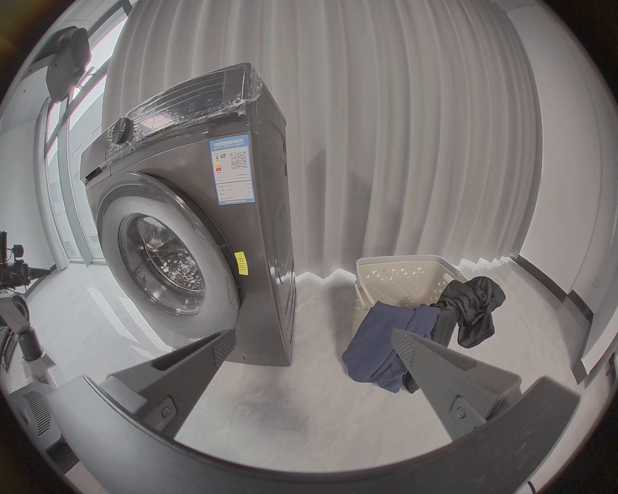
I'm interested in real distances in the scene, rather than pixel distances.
Operator: Tell me how far it is between the point at column 462, row 247 and the point at column 362, row 202.
Robot: 34 inches
Operator: Tell me how far it is between the point at column 174, row 194 and the point at column 337, row 201.
Robot: 29 inches
Operator: Tell me how far it is between the point at column 308, row 201 and the point at column 230, row 106.
Robot: 27 inches
Operator: What's the distance from my viewpoint to the point at column 174, row 194?
Robot: 9 inches
Operator: Report the depth value at the point at column 451, row 262.
Robot: 41 inches
Operator: Along the viewing direction, how far away is the point at column 462, row 247?
Robot: 38 inches
Operator: Is the separation between the point at column 362, row 202 and the camera under 10 inches?
Robot: no
